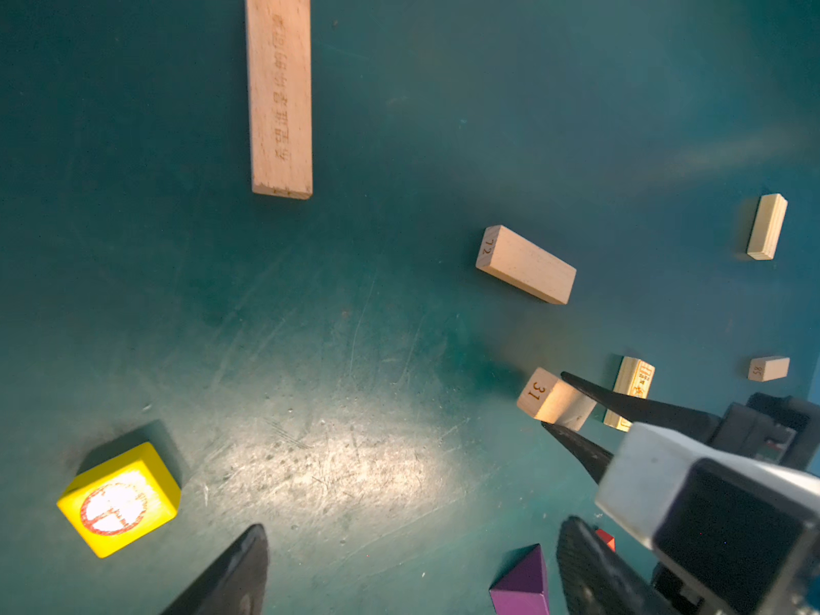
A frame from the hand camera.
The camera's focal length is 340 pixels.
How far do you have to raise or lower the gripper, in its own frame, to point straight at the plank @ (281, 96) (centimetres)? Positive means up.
10.8
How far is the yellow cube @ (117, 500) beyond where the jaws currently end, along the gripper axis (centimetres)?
3.6
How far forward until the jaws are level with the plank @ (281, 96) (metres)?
0.110
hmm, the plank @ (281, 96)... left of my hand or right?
left
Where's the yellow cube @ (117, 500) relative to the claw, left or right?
left
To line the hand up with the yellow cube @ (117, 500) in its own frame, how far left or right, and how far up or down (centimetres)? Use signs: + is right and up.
(-11.6, -2.7)
